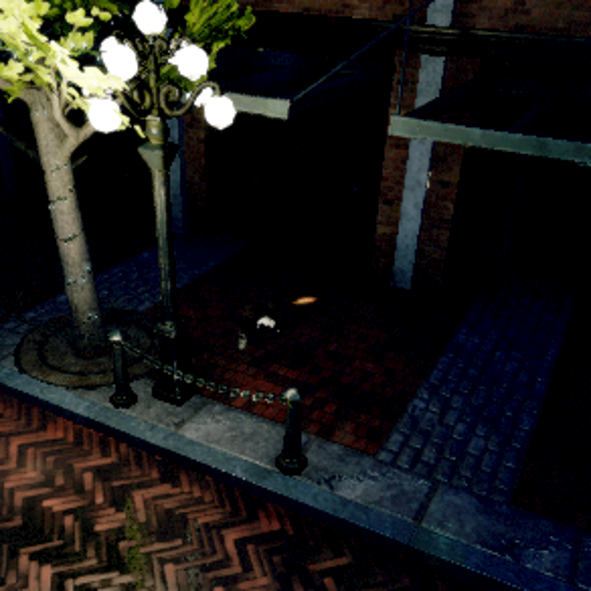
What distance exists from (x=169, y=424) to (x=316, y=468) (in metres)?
1.59

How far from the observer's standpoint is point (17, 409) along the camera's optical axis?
6753 millimetres

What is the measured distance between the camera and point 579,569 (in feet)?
16.3

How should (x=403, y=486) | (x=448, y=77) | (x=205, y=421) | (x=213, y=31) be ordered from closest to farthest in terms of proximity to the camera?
(x=213, y=31)
(x=403, y=486)
(x=205, y=421)
(x=448, y=77)

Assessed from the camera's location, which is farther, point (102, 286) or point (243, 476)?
point (102, 286)

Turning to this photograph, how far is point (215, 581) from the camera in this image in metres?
4.88

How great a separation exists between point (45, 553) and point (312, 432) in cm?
270

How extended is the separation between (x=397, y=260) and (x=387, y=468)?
412cm

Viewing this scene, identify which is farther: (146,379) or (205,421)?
(146,379)

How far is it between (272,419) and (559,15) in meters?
5.50

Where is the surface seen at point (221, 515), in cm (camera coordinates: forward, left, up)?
(552, 65, -196)

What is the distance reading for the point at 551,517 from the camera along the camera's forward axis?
5513 mm

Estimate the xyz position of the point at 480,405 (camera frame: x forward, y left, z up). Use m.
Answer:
(6.93, -2.00, -1.23)

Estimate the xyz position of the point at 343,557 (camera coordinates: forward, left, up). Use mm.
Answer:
(5148, -391, -2186)

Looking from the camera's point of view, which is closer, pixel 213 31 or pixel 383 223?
pixel 213 31

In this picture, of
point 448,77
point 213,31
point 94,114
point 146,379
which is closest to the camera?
point 94,114

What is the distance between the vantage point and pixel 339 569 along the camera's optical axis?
5035 mm

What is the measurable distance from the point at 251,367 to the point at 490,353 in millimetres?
2946

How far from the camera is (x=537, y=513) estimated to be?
555 cm

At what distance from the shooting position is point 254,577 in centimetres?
493

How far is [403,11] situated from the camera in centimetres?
836

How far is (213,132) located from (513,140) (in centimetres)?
599

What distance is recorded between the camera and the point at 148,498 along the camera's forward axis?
5.66 meters
